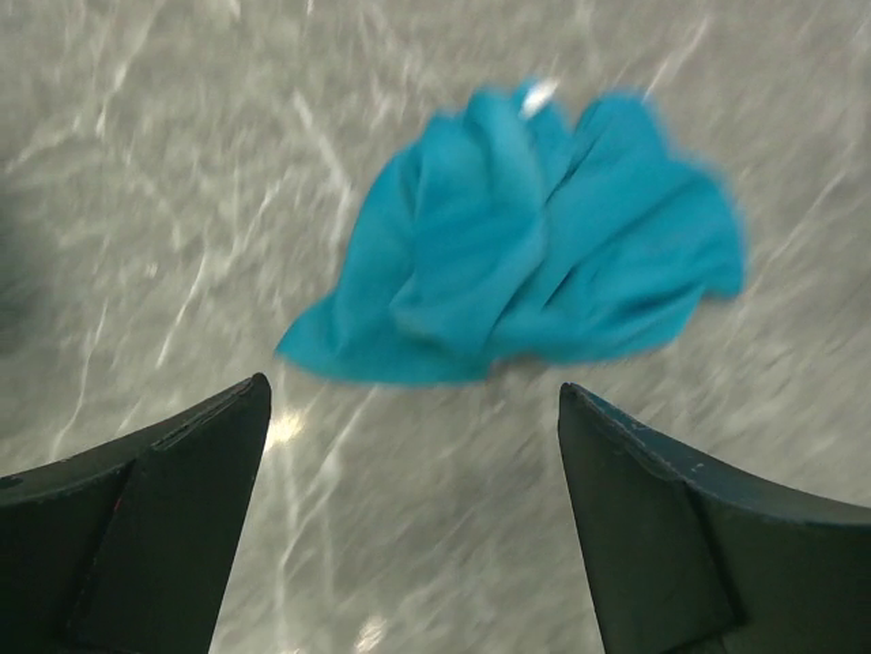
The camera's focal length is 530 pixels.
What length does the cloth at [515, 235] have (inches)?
About 11.8 inches.

